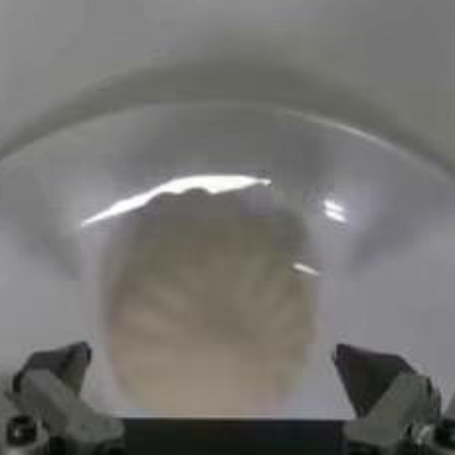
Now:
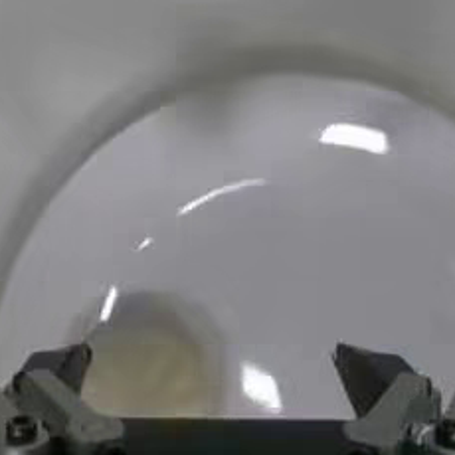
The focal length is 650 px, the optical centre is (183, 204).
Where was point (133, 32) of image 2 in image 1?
[32, 26]
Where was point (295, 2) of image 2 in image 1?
[251, 1]
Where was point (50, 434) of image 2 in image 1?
on the gripper
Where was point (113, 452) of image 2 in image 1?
on the gripper
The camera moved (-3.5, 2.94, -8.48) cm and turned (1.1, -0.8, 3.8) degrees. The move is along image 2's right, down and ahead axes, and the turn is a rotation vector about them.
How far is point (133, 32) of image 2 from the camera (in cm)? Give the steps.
Match in image 1: (32, 26)
Lens distortion: small
Corrected for the turn = (32, 26) rotated by (-1.1, 0.8, -3.8) degrees = (31, 50)
Shift in x = 31 − 133 = -102 px
Pixels from centre = 31 − 183 = -152 px
Depth = (focal length × move right − pixels from centre × move ahead) ÷ shift = (650 × (-3.5) − (-152) × (-8.48)) ÷ (-102) = (-2275 − 1288.96) ÷ (-102) = -3563.96 ÷ (-102) = 34.9 cm
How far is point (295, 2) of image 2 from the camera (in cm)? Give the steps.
Match in image 1: (251, 1)
Lens distortion: small
Corrected for the turn = (251, 1) rotated by (-1.1, 0.8, -3.8) degrees = (247, 10)
Shift in x = 247 − 295 = -48 px
Pixels from centre = 247 − 183 = 64 px
Depth = (focal length × move right − pixels from centre × move ahead) ÷ shift = (650 × (-3.5) − 64 × (-8.48)) ÷ (-48) = (-2275 − (-542.72)) ÷ (-48) = -1732.28 ÷ (-48) = 36.1 cm
